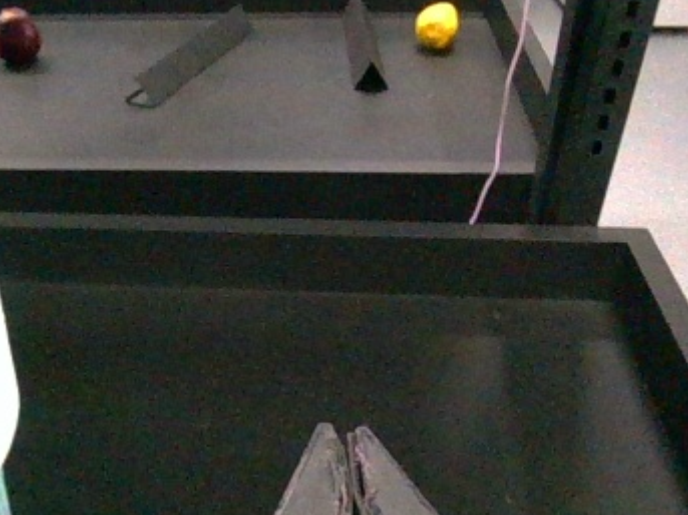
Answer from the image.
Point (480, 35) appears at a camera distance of five feet.
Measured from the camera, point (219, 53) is four feet away.
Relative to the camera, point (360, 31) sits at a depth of four feet.
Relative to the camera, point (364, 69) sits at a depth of four feet.
